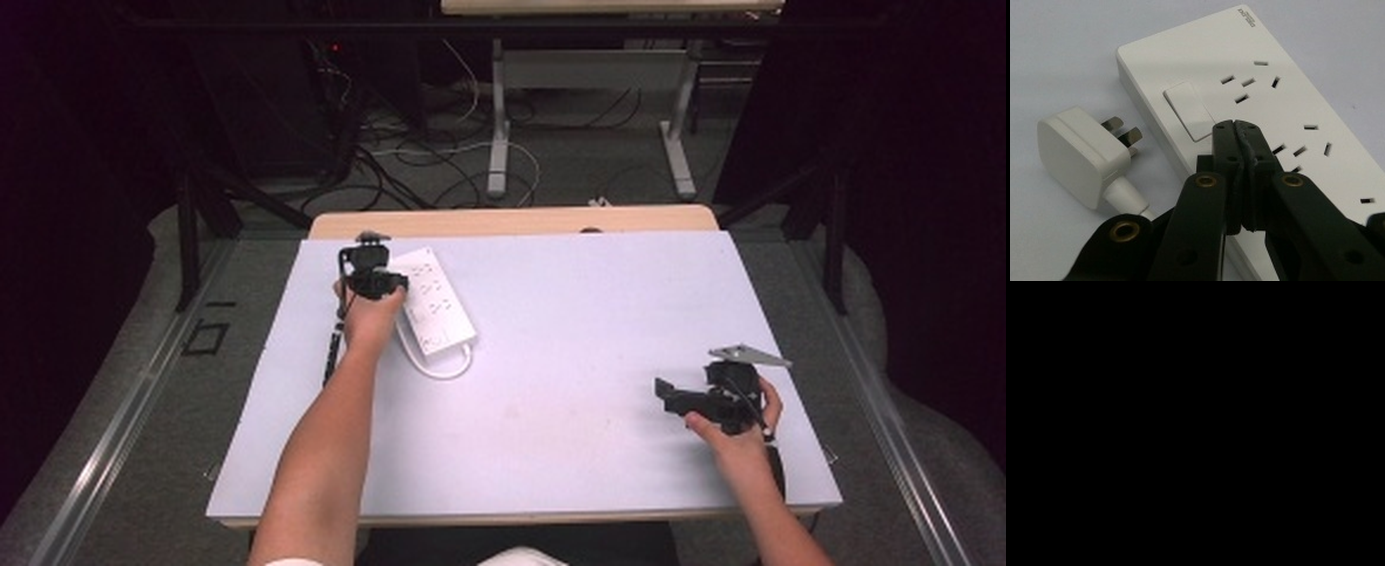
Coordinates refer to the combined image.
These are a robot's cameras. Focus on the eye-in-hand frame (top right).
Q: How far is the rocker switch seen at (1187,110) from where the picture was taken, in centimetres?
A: about 12.0cm
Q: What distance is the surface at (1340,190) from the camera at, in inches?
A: about 4.6in
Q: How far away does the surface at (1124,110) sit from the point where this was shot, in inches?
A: about 5.7in
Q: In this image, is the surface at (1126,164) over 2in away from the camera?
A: yes
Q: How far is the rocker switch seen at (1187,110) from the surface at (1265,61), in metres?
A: about 0.055m
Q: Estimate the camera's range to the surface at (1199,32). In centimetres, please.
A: about 14.0cm
